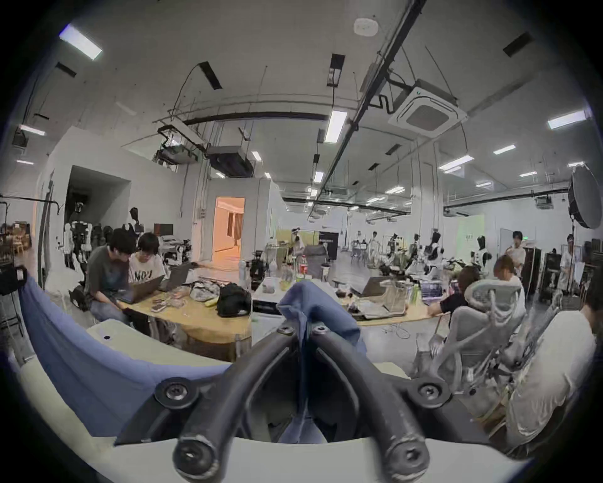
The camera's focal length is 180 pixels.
Q1. What distance separates the spot at (x=257, y=256) from the camera?
A: 0.6 m
B: 1.2 m
C: 2.4 m
A1. C

Q2. How far is the spot at (x=417, y=161) from where the picture was taken?
A: 9.8 m
B: 5.2 m
C: 2.7 m
D: 18.5 m
A2. B

Q3. More than 4 m between the camera and the spot at (x=249, y=230)?
A: Yes
B: No
A3. A

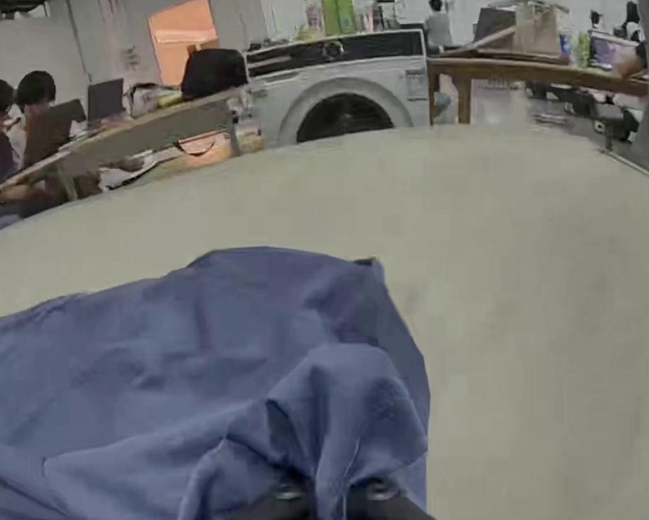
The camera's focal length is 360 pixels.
Q4. What distance separates the spot at (x=243, y=78) from the camera?
A: 1.1 m
B: 1.6 m
A4. A

Q5. How far is the spot at (x=305, y=92) from where the picture was taken?
A: 0.6 m
B: 1.1 m
A5. B

Q6. More than 0.7 m between the camera and the spot at (x=121, y=81)?
A: Yes
B: No
A6. A

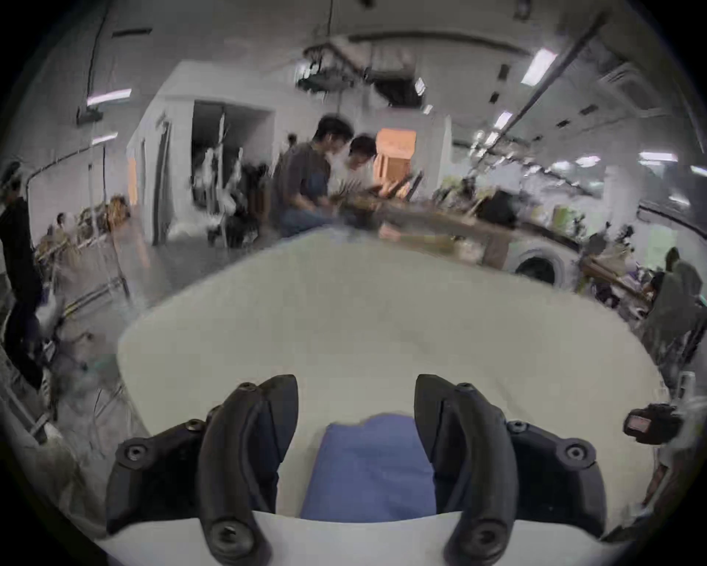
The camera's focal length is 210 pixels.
Q7. What distance separates the spot at (x=366, y=137) from the camera?
A: 1.3 m
B: 2.1 m
A7. A

Q8. How far is the spot at (x=297, y=184) from where the picture was taken?
A: 1.1 m
B: 0.7 m
A8. A

Q9. More than 0.6 m between the camera and the spot at (x=368, y=348)?
A: Yes
B: No
A9. B

